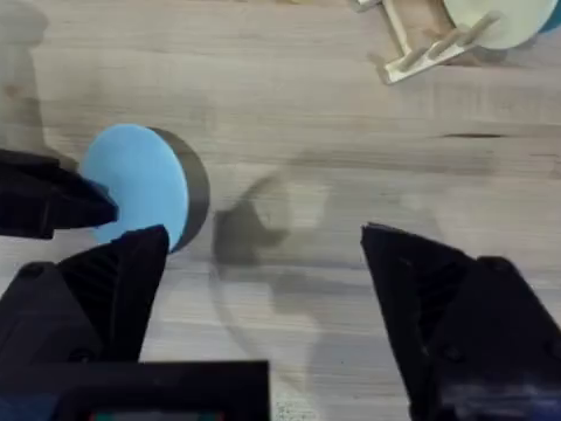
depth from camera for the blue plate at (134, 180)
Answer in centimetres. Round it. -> 36
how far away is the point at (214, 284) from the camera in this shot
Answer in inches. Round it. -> 15
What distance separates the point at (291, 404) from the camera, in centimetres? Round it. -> 38
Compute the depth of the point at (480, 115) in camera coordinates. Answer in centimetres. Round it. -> 37
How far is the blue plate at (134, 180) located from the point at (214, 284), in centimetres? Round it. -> 11
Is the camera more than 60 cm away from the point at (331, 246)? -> no
